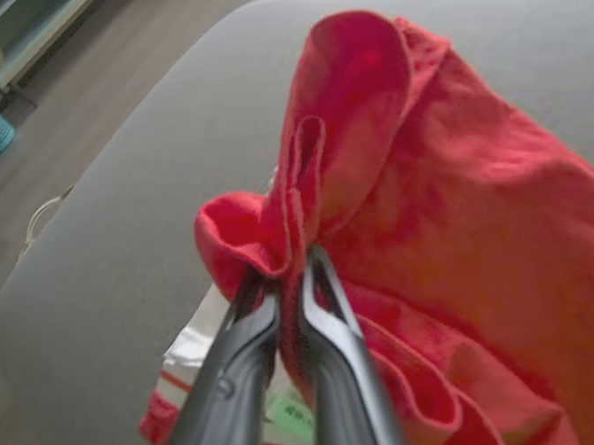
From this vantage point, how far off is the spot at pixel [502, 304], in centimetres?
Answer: 15.2 cm.
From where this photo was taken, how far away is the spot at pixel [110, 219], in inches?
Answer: 14.9 in.
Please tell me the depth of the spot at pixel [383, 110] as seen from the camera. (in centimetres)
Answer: 12.8 cm.
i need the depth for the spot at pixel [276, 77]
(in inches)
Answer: 14.5 in.
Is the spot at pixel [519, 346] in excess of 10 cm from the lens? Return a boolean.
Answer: True
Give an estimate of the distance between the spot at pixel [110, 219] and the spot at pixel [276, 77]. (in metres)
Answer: 0.189 m.
